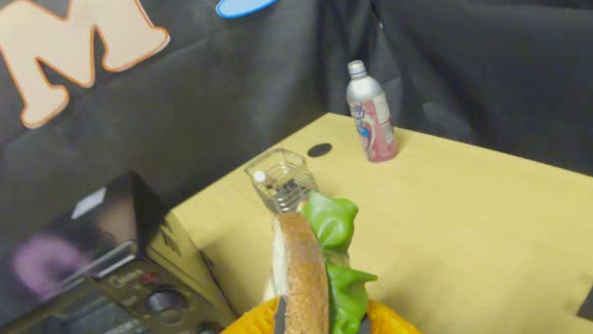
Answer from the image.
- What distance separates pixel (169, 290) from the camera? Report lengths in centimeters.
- approximately 22.0 cm
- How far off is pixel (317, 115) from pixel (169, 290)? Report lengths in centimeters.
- approximately 70.0 cm
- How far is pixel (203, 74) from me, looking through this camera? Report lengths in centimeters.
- approximately 67.5 cm
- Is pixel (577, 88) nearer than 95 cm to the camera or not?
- yes
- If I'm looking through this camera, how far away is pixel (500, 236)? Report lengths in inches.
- approximately 12.4 in
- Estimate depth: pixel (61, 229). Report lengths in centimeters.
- approximately 29.7 cm
